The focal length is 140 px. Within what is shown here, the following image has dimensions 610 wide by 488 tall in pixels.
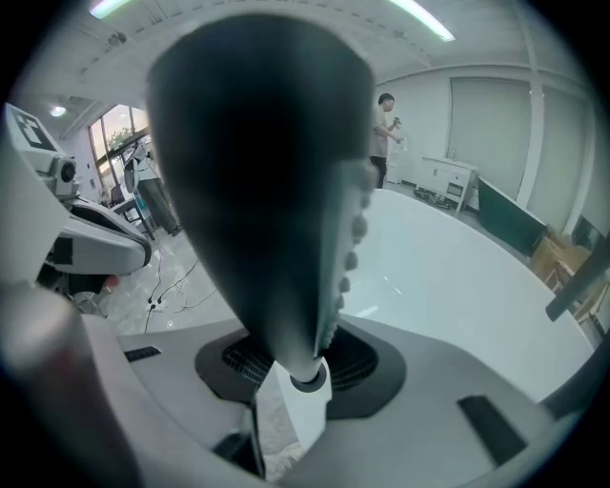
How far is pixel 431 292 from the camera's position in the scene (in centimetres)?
51.1

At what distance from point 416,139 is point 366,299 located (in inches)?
141.89

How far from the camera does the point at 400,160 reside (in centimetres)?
271.5

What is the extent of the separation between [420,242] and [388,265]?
0.737 ft

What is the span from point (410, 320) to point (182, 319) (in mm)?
1412

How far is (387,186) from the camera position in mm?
2789

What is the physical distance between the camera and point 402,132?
2468 mm

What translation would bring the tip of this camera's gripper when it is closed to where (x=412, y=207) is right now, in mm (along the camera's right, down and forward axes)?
(525, -219, 493)

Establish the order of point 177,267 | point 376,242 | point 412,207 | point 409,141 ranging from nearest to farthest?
point 412,207 → point 376,242 → point 177,267 → point 409,141

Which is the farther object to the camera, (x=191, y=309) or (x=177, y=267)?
(x=177, y=267)

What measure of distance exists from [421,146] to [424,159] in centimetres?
65.6

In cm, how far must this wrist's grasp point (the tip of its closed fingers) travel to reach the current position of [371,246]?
78.3

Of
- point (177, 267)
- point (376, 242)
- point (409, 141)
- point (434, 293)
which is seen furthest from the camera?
point (409, 141)

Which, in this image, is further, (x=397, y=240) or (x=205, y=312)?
(x=205, y=312)

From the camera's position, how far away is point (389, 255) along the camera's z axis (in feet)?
2.391

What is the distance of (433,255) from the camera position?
513mm

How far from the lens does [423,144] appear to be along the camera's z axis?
85.11 inches

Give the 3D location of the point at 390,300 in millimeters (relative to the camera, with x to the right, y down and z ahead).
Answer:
(445, 315, 665)

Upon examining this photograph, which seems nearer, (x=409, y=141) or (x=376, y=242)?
(x=376, y=242)

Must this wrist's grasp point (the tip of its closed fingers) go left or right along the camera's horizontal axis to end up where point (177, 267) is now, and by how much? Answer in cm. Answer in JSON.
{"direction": "left", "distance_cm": 135.4}

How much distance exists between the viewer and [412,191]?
98.95 inches

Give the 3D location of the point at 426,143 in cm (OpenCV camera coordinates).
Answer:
(249.0, -202.7, 209.6)

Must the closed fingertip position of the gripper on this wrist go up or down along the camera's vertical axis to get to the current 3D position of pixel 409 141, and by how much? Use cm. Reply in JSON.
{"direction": "up", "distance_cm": 230.6}

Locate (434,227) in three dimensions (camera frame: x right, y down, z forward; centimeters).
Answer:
(56.4, -6.1, 50.8)

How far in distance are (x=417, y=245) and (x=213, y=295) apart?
1336 millimetres

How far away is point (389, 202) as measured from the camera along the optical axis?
70.7 centimetres

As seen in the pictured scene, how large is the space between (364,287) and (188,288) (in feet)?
4.477
